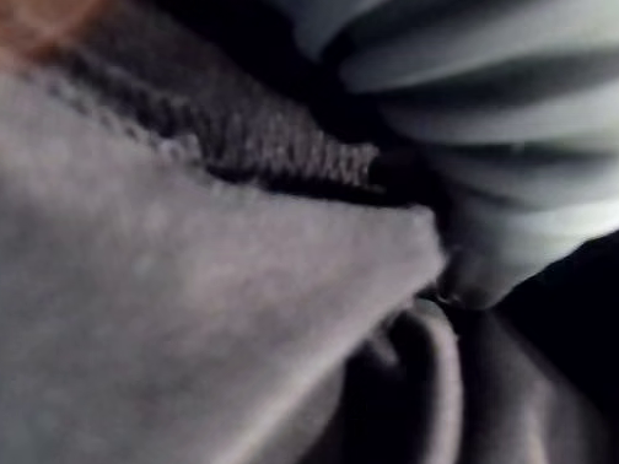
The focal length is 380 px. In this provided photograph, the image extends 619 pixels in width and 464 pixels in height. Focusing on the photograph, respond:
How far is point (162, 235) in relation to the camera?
0.07 metres

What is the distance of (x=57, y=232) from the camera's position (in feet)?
0.21

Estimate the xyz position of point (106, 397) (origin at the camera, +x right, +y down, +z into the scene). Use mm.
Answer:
(-32, 26, 58)

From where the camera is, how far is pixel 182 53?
68 millimetres

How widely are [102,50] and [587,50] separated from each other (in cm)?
7.0

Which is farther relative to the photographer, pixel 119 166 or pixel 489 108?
pixel 119 166

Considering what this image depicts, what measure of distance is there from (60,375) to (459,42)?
2.94 inches

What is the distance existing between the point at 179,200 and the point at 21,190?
26 millimetres

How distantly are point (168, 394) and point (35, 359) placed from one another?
0.02 meters

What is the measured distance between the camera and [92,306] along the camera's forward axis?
2.50 inches

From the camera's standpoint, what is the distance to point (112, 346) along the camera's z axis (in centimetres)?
6.2

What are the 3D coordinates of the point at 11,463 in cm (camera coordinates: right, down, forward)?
(-4.5, 3.5, 5.3)

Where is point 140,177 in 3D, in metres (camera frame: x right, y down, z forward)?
(-0.032, -0.010, 0.074)

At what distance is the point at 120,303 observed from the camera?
2.52 inches

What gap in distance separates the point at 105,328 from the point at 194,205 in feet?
0.09

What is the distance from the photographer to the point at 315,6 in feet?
0.17

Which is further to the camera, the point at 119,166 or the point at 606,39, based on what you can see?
the point at 119,166

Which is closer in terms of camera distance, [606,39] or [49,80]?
[606,39]

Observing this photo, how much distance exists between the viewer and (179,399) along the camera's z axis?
0.191 feet

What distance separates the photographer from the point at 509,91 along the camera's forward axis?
0.171 ft
